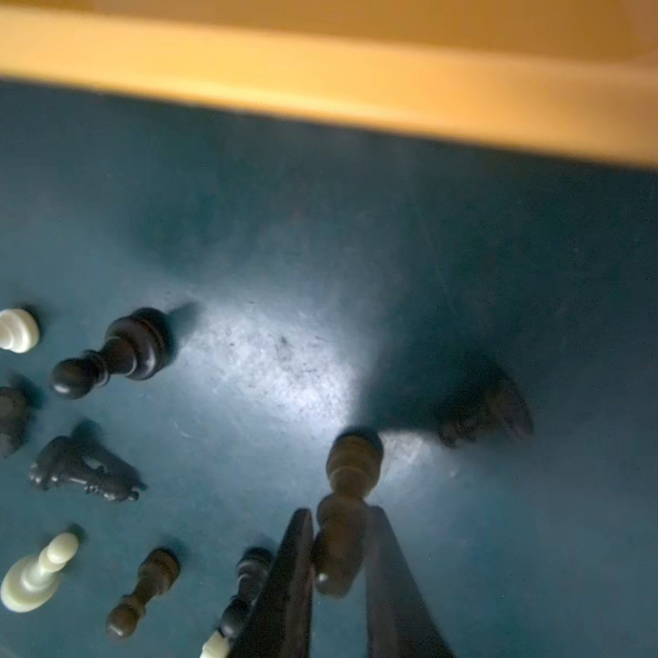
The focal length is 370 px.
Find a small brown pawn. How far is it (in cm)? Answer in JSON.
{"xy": [355, 458], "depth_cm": 11.3}
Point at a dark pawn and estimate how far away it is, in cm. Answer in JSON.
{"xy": [132, 355], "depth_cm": 12.0}
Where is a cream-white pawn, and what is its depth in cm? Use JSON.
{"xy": [11, 334], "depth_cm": 13.6}
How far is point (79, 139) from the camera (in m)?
0.121
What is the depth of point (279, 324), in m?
0.119
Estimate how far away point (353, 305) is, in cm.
11.2
